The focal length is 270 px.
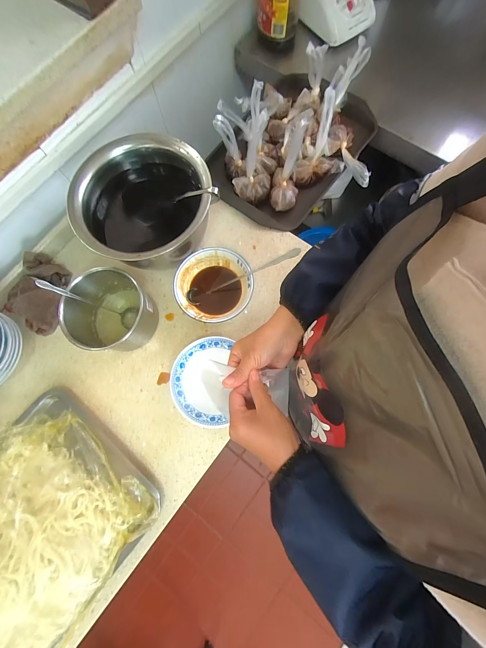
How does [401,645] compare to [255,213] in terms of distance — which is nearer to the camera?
[401,645]

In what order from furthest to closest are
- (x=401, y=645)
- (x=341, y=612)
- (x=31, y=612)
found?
1. (x=31, y=612)
2. (x=341, y=612)
3. (x=401, y=645)

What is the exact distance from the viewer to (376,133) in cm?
65.9

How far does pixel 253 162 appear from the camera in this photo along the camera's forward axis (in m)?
0.605

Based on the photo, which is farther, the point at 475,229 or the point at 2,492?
the point at 2,492

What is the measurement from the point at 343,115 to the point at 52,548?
1079 millimetres

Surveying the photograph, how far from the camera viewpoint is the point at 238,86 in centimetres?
83.3

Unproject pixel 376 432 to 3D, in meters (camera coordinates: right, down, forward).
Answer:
(0.111, 0.091, 0.221)

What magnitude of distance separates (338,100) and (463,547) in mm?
847

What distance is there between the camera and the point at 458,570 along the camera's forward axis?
0.148m

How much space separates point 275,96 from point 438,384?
65.6cm

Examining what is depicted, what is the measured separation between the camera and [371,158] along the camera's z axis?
3.538 ft

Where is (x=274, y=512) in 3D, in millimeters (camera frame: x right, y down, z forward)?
(33, 196, 276)

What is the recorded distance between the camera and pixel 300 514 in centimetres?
25.4

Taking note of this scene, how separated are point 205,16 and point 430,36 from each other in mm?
747

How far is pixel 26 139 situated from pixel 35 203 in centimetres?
12.8

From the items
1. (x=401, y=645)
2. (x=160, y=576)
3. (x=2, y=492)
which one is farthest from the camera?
(x=160, y=576)

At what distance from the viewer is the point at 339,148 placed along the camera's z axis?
633mm

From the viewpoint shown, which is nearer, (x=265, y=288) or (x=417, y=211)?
(x=417, y=211)

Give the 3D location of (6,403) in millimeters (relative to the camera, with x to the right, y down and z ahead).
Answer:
(-507, 170, 572)

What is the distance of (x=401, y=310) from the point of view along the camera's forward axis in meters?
0.170

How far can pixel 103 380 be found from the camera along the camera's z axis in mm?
566

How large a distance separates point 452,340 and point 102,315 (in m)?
0.594
